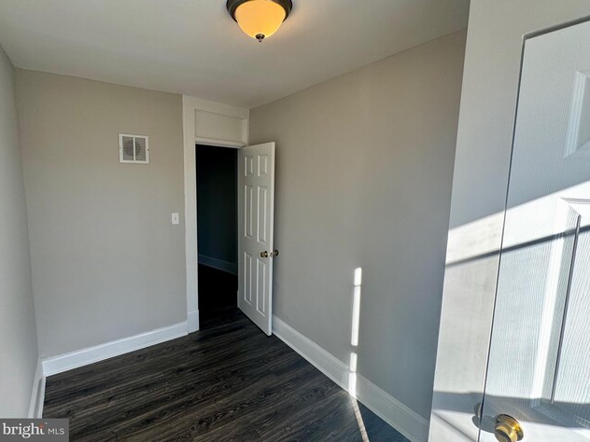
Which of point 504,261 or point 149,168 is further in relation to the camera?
point 149,168

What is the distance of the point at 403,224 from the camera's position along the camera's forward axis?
1.83 metres

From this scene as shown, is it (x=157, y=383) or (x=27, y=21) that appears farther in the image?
(x=157, y=383)

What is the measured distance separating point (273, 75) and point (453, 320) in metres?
2.03

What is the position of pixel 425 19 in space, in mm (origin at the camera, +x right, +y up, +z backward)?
(637, 990, -1439)

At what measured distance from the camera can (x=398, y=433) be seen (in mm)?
1898

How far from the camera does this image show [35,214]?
2.25 m

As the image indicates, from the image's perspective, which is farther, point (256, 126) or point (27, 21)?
point (256, 126)

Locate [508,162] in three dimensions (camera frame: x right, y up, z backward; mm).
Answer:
(588, 162, -810)

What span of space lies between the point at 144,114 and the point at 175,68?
2.32 feet

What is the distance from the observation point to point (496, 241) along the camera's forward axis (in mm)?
836

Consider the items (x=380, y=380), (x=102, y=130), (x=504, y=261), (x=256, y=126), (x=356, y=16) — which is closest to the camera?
(x=504, y=261)

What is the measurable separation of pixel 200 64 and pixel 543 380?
236cm

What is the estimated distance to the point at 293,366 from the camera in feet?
8.47

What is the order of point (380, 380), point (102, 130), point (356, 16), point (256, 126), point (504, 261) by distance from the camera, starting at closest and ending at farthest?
point (504, 261)
point (356, 16)
point (380, 380)
point (102, 130)
point (256, 126)

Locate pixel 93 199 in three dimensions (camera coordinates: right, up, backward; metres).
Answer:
(-1.69, 0.19, -2.48)

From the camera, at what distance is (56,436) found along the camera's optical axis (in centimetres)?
160

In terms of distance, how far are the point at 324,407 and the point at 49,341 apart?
2.26 metres

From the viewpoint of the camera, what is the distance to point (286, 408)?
2.10 metres

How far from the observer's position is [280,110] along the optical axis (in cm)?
283

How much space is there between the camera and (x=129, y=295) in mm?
2732

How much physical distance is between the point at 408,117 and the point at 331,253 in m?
1.14

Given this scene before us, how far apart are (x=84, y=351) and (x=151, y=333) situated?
53 centimetres
